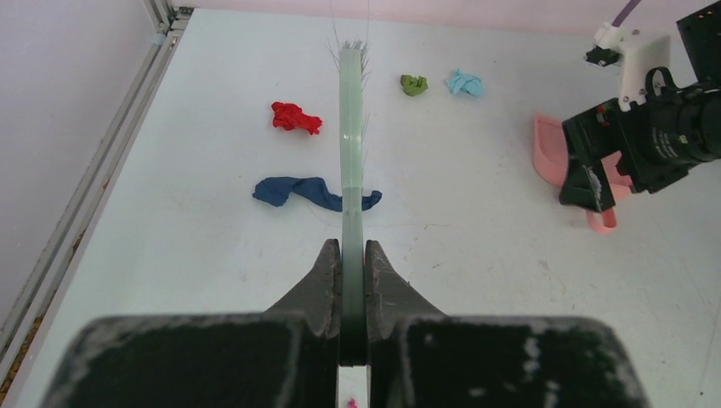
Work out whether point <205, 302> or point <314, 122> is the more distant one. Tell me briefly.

Of point <205, 302> and point <314, 122>, the more remote from the camera is point <314, 122>.

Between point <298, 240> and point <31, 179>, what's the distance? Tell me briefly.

The segment joining point <298, 240> and point <31, 179> has a length of 30 centimetres.

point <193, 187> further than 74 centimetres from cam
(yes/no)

No

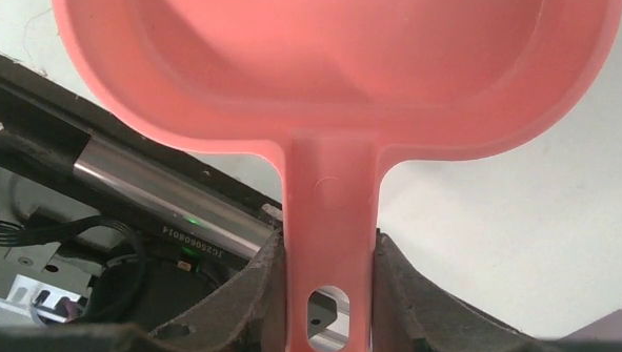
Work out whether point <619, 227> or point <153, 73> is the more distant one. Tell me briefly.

Of point <619, 227> and point <153, 73>, the more remote from the camera is point <619, 227>.

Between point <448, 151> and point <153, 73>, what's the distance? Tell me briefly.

The segment joining point <448, 151> and point <153, 73> has a length of 9 centimetres.

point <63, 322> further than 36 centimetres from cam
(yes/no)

No

